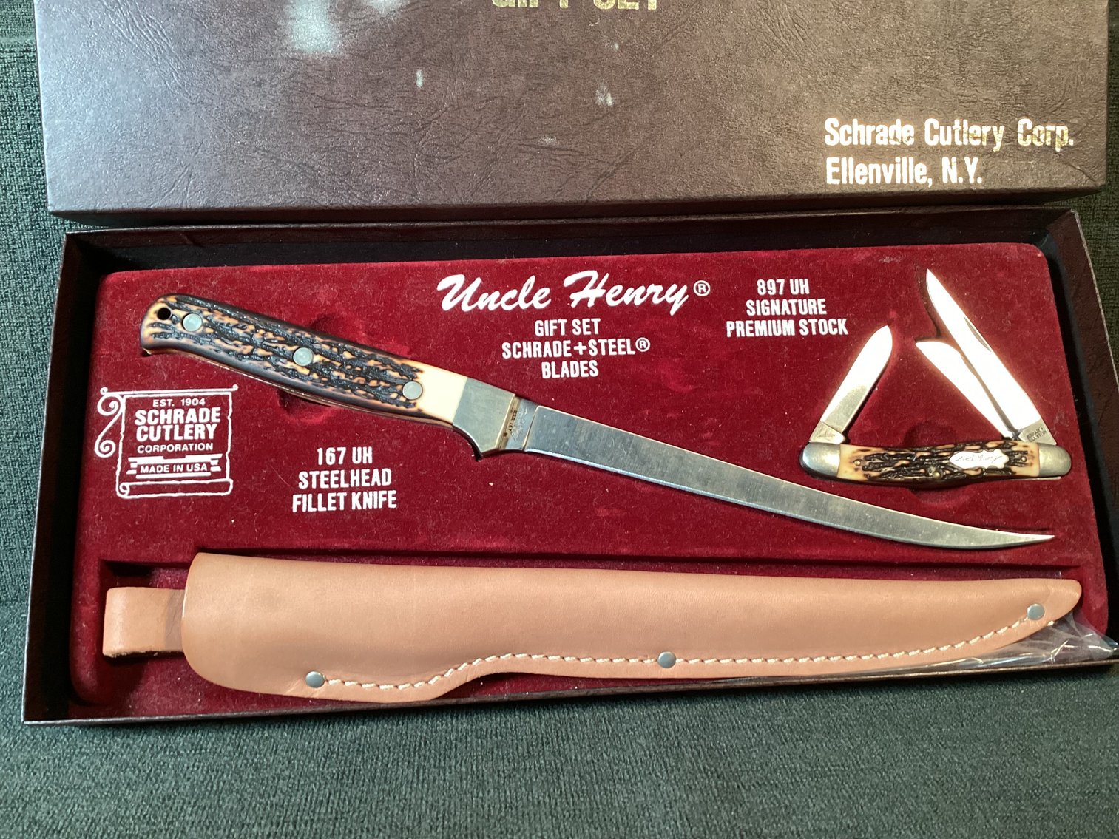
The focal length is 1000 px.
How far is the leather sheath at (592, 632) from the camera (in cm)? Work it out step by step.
Edges: (103, 609), (1034, 632)
Actual size across the line of sight: about 28.5 cm
Size in the image = sqrt((1034 - 103)^2 + (632 - 609)^2) = 931 px
Distance = focal length * actual size / size in the image = 1000 * 28.5 / 931 = 30.6 cm
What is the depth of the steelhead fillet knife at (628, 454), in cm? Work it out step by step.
Edges: (148, 307), (1015, 547)
Actual size across the line of sight: about 29.3 cm
Size in the image = sqrt((1015 - 148)^2 + (547 - 307)^2) = 900 px
Distance = focal length * actual size / size in the image = 1000 * 29.3 / 900 = 32.6 cm
